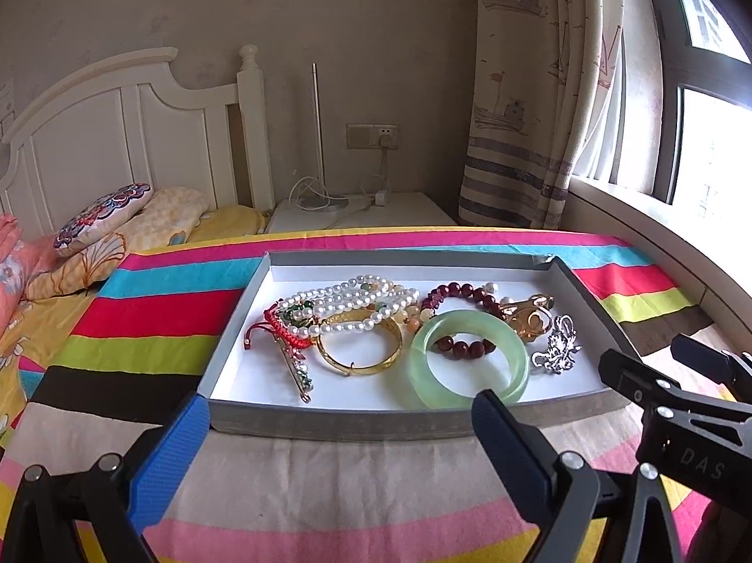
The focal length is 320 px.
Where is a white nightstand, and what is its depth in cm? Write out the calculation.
Pixel: (409, 209)
Edge pixels: (272, 215), (440, 208)
Apparent size = sqrt((440 - 272)^2 + (215 - 208)^2) = 168 px
Physical size: about 51.7 cm
Depth = focal length * physical size / apparent size = 320 * 51.7 / 168 = 98.5 cm
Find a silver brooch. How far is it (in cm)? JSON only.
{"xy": [558, 358], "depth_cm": 19.3}
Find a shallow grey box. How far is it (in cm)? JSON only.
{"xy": [303, 421], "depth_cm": 15.6}
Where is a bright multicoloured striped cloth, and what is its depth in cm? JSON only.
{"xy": [406, 538], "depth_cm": 11.9}
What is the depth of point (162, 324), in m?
0.262
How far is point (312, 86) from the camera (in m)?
0.806
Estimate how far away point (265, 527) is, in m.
0.126
